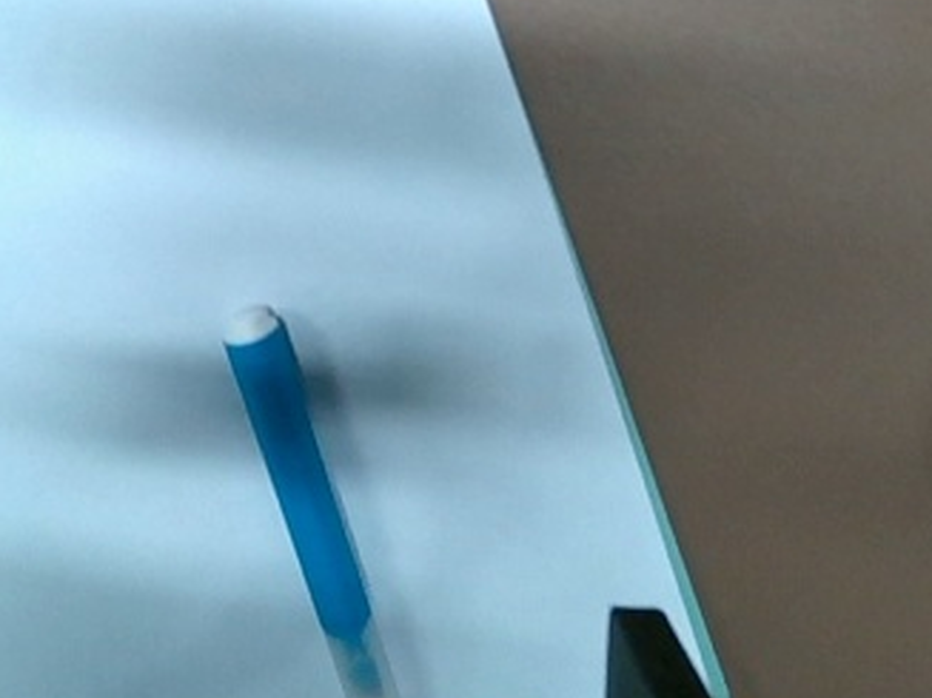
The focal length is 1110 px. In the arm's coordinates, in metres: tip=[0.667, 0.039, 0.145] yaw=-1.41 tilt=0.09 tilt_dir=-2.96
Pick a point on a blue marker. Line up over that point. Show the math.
Blue marker: at (260, 354)
Going straight down, the gripper lands at: (320, 339)
Error right in the picture ~ -0.015 m
Error up in the picture ~ 0.000 m
Picture right, in the arm's axes = (cos(yaw), sin(yaw)) = (cos(-1.41), sin(-1.41)) = (0.160, -0.987)
Picture up, in the arm's axes = (-sin(yaw), cos(yaw)) = (0.987, 0.160)
Move = error right * picture right + error up * picture up = -0.015 * (0.160, -0.987) + 0.000 * (0.987, 0.160) = (-0.002, 0.015) m
New position = tip + move = (0.667, 0.039) + (-0.002, 0.015) = (0.665, 0.054) m
Distance to move = sqrt((-0.002)**2 + 0.015**2) = 0.015 m
Lined up before moving (within 0.02 m)? 0.015 < 0.02, so yes
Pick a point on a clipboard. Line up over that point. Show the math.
Clipboard: at (161, 69)
Going straight down, the gripper lands at: (320, 339)
Error right in the picture ~ -0.039 m
Error up in the picture ~ 0.075 m
Picture right, in the arm's axes = (cos(yaw), sin(yaw)) = (cos(-1.41), sin(-1.41)) = (0.160, -0.987)
Picture up, in the arm's axes = (-sin(yaw), cos(yaw)) = (0.987, 0.160)
Move = error right * picture right + error up * picture up = -0.039 * (0.160, -0.987) + 0.075 * (0.987, 0.160) = (0.068, 0.050) m
New position = tip + move = (0.667, 0.039) + (0.068, 0.050) = (0.735, 0.089) m
Distance to move = sqrt(0.068**2 + 0.050**2) = 0.084 m
Lined up before moving (within 0.02 m)? 0.084 >= 0.02, so no
